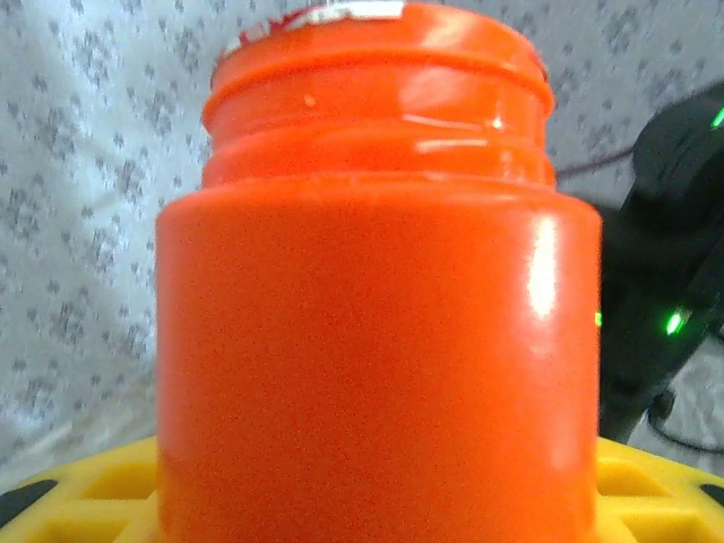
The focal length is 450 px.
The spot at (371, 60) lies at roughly 0.051m from the camera.
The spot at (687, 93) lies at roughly 0.508m from the camera.
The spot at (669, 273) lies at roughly 0.177m from the camera.
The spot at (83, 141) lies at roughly 0.464m from the camera.
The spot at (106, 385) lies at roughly 0.544m from the camera.
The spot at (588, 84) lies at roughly 0.557m from the camera.
